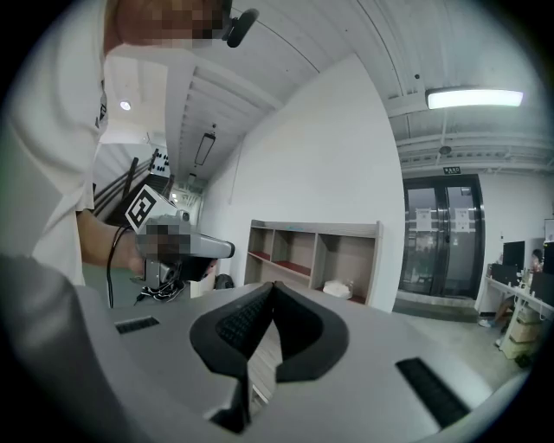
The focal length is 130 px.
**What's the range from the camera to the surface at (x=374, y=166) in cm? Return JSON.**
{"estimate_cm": 53.1}

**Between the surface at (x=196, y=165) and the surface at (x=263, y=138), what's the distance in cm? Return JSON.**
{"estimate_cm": 293.5}

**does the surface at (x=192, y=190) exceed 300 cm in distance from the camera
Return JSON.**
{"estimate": true}

